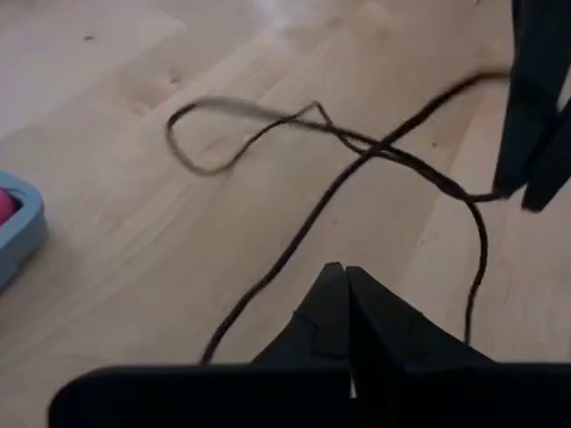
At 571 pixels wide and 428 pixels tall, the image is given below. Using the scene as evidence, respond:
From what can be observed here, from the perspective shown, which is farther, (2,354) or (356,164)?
(356,164)

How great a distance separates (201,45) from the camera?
283 mm

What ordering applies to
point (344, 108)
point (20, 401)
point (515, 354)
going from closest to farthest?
point (20, 401) < point (515, 354) < point (344, 108)

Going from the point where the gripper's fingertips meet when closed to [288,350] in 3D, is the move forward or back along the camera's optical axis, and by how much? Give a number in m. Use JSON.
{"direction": "back", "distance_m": 0.047}

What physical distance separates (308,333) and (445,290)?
148 mm

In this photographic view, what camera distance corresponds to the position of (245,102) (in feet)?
0.831

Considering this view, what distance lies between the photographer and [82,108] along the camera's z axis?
0.234 m

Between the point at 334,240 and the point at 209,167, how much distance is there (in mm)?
81

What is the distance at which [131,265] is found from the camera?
181mm

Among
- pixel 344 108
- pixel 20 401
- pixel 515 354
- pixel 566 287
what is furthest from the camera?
pixel 344 108

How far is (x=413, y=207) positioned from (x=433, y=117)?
8.8cm

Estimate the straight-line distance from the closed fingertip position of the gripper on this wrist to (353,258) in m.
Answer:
0.090

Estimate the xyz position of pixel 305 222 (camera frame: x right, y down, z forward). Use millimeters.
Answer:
(11, 5, 205)

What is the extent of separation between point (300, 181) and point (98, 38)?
178 mm

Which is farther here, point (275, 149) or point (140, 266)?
point (275, 149)

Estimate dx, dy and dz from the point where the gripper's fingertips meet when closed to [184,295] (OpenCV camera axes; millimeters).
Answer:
(-63, 17, 68)

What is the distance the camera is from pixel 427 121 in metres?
0.266

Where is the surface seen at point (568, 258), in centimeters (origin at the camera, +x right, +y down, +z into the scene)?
(16.5, 2.6, 21.1)

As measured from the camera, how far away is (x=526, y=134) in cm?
7.8

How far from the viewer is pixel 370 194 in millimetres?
222

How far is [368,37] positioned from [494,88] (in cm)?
11.1

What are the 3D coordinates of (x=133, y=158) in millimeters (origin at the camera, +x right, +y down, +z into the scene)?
(-83, -30, 217)

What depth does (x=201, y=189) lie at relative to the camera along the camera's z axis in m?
0.210

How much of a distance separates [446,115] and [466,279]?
0.434 ft

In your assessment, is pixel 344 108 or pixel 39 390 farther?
pixel 344 108

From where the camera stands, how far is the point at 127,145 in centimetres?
22.2

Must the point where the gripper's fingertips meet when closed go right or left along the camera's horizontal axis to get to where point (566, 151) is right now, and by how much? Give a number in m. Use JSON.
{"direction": "right", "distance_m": 0.039}
